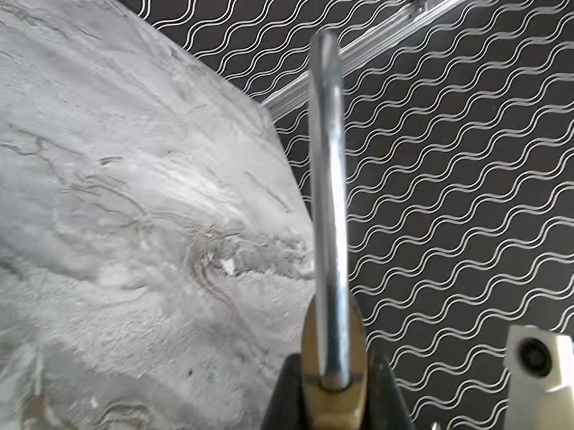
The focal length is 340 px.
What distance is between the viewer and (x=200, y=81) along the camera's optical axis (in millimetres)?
506

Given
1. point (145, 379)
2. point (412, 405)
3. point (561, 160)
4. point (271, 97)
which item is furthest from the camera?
point (271, 97)

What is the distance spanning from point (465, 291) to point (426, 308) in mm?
76

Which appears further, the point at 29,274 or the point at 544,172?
the point at 544,172

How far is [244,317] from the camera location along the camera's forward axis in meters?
0.37

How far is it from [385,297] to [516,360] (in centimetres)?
43.5

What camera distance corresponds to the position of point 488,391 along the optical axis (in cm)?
54.2

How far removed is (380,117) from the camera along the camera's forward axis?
2.200ft

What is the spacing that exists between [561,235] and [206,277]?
1.786 feet

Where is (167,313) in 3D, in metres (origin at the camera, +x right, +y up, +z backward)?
(-0.089, -0.069, -0.290)

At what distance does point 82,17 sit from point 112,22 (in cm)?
4.2

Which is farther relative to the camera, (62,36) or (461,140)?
(461,140)

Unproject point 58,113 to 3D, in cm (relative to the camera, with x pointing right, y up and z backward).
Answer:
(-16.7, 7.3, -28.1)

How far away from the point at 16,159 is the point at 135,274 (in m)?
0.10

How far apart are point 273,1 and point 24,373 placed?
524 mm

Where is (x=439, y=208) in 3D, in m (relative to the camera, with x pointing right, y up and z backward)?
(0.285, 0.012, -0.600)

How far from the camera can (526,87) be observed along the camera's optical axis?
540 mm

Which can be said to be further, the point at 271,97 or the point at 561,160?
the point at 271,97

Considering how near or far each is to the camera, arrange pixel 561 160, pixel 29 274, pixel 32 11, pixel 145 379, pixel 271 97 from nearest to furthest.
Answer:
pixel 29 274 → pixel 145 379 → pixel 32 11 → pixel 561 160 → pixel 271 97

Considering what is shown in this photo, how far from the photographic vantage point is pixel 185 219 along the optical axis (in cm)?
35.3

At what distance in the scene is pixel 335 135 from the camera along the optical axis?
0.06 meters

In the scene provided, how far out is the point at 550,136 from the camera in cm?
51.5

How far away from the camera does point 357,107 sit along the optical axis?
69.7 centimetres
